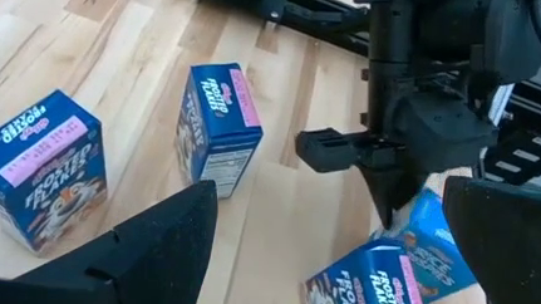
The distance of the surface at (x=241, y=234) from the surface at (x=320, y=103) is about two hundred four millimetres.
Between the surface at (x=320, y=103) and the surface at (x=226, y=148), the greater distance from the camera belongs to the surface at (x=320, y=103).
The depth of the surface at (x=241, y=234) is four hundred two millimetres.
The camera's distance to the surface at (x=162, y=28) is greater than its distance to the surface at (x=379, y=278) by two hundred twenty-seven millimetres.
